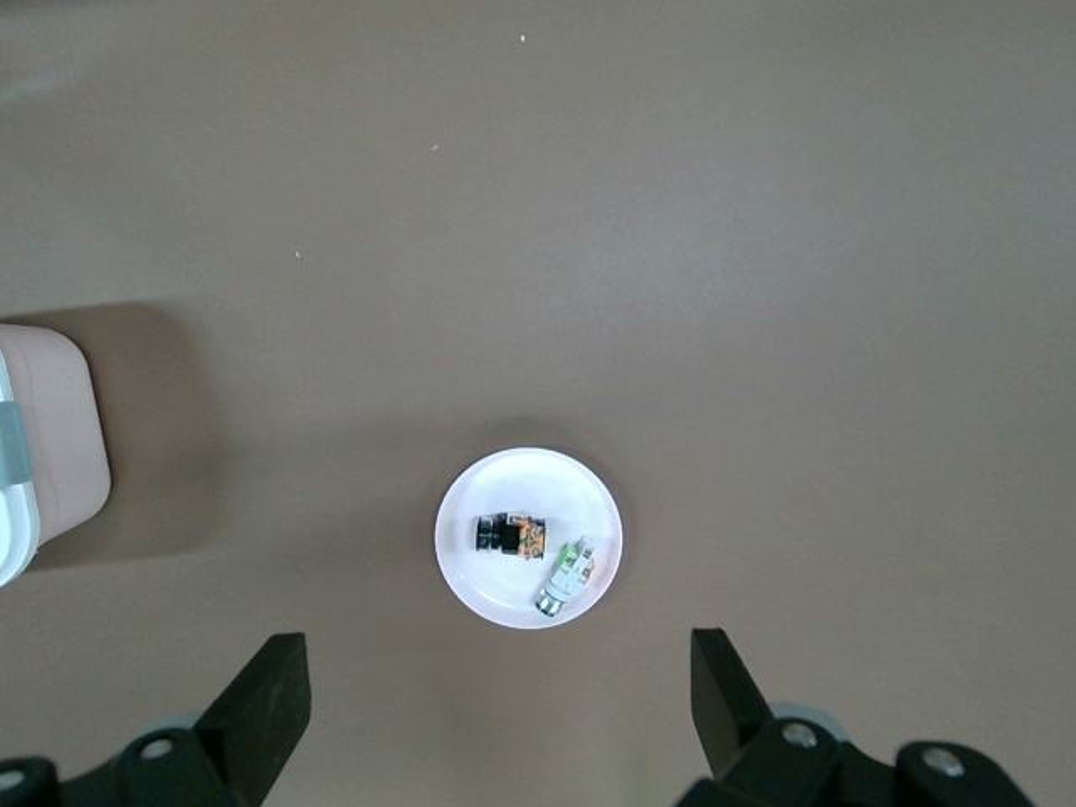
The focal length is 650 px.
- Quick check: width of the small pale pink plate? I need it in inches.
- About 7.3 inches.
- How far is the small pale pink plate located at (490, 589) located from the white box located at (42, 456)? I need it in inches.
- Best guess: 16.3 inches.
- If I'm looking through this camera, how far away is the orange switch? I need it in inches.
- The orange switch sits about 25.0 inches away.
